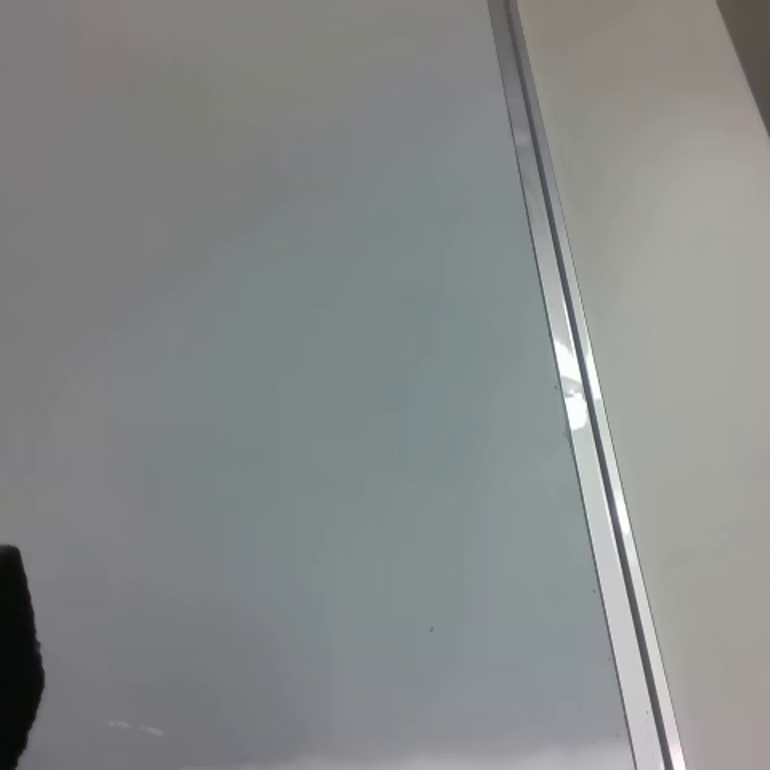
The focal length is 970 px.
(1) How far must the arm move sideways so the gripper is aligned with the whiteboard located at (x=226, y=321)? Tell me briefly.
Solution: 8.9 cm to the left, roughly.
